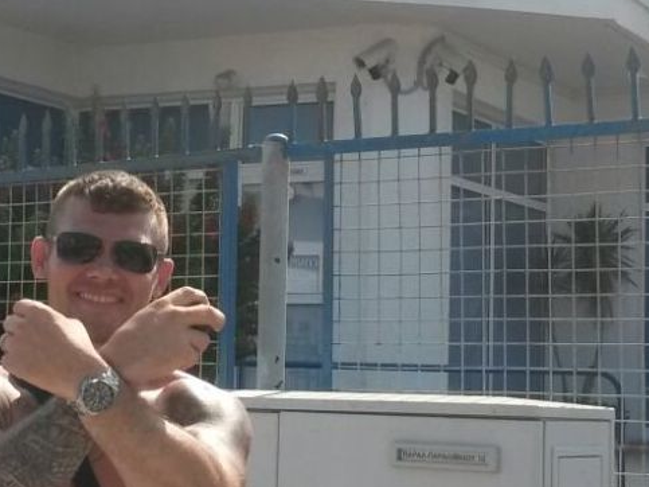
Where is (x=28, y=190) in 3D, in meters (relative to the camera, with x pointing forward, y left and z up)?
(6.43, 1.20, 0.21)

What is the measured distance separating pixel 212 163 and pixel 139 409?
128 inches

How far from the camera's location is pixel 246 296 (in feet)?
23.4

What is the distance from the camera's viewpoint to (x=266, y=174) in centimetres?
532

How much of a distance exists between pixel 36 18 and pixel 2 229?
7.01 m

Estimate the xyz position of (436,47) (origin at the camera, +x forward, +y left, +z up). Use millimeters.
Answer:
(12989, -911, 1596)

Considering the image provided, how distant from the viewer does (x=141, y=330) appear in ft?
8.17

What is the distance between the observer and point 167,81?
45.2 ft

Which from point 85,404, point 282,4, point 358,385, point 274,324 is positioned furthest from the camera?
point 282,4

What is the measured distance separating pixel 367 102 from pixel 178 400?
10.4 m

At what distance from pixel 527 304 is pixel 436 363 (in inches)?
42.5

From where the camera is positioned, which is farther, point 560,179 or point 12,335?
point 560,179

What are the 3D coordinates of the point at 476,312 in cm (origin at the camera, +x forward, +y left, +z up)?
(575, -55, -25)

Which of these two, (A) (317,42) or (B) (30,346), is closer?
(B) (30,346)

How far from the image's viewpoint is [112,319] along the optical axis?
110 inches

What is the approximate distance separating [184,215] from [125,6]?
6988mm

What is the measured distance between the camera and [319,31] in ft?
43.6

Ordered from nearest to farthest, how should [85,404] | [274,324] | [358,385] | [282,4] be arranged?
[85,404], [274,324], [358,385], [282,4]

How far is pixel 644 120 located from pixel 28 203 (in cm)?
266

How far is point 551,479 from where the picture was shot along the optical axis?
4.05 metres

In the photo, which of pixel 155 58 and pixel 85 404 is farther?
pixel 155 58

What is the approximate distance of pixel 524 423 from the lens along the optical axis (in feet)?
13.4

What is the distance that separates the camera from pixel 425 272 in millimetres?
5514
